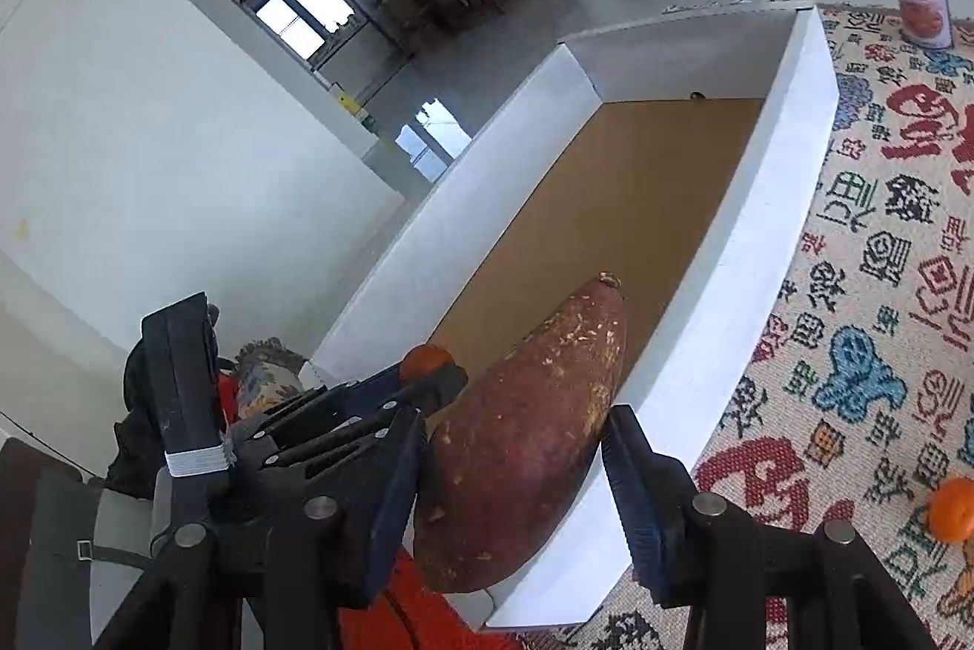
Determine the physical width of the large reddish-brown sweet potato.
4 centimeters
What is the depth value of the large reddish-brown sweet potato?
I'd say 10 centimeters.
